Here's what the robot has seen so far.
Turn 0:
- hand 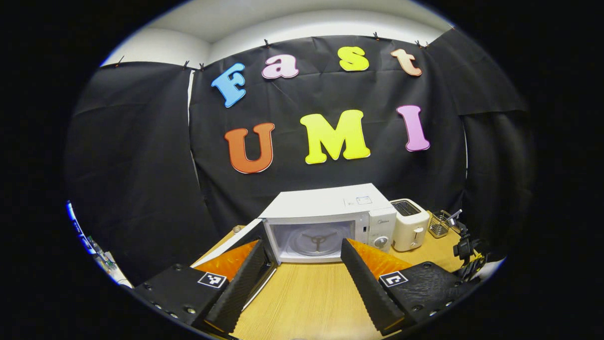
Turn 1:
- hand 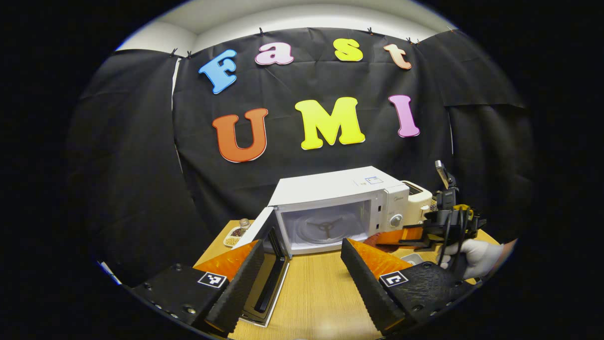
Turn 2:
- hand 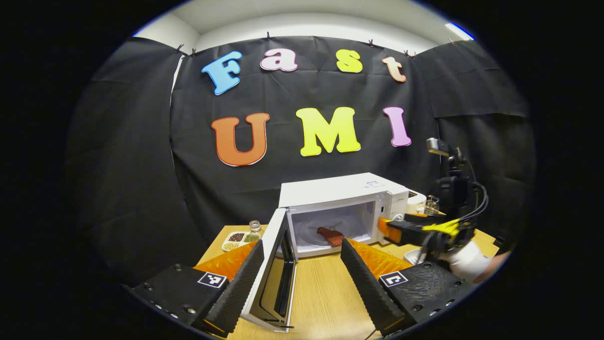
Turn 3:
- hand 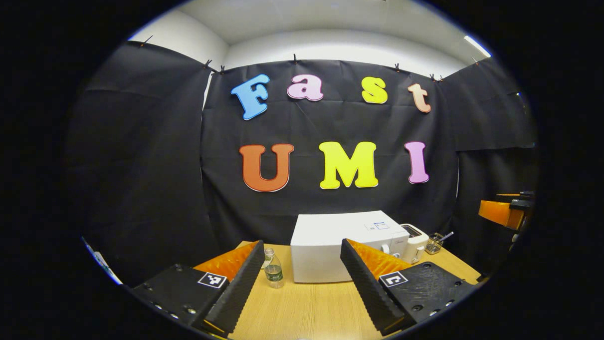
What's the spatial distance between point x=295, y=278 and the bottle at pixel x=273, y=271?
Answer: 10.9 cm.
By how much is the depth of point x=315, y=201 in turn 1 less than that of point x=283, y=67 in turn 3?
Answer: 48.0 cm.
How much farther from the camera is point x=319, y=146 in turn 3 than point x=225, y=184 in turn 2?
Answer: 12.5 cm.
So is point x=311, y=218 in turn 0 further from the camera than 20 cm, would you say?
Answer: Yes.
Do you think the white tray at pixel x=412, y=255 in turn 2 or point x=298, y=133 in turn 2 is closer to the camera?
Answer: The white tray at pixel x=412, y=255 in turn 2.
